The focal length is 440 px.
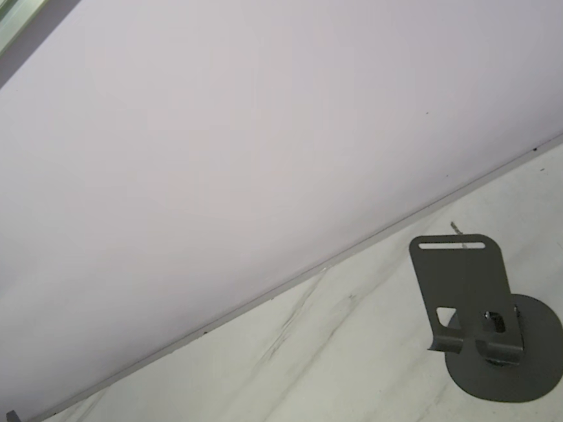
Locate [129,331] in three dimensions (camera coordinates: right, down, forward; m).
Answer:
(-0.223, 0.164, 0.616)

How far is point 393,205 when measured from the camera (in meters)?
0.50

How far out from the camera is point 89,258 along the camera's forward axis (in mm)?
523

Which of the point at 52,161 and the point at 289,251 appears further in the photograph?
the point at 289,251

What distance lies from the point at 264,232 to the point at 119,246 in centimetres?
17.6

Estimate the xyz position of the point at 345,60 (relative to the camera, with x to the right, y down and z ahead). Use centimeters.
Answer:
(5.5, -12.6, 39.8)

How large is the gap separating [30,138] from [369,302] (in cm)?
37.4

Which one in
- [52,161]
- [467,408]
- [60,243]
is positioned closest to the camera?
[467,408]

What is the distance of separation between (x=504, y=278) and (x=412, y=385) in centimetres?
13.6

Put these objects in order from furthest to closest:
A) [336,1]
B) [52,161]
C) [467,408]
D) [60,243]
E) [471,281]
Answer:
[60,243]
[52,161]
[336,1]
[467,408]
[471,281]

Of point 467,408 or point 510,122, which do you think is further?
point 510,122

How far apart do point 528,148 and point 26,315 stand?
649 mm

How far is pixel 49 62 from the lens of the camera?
1.230 ft

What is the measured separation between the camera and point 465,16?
1.263 ft

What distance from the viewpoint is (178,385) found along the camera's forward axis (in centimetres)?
54.1

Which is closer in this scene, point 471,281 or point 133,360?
point 471,281

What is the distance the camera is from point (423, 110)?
43.4 cm

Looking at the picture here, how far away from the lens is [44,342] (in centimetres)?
62.3

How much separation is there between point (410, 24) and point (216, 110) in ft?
0.60

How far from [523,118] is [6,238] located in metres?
0.58

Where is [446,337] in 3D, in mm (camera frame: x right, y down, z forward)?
(117, 85, 325)

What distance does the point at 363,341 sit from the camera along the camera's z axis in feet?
1.39

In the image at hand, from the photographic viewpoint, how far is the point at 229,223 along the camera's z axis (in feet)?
1.65
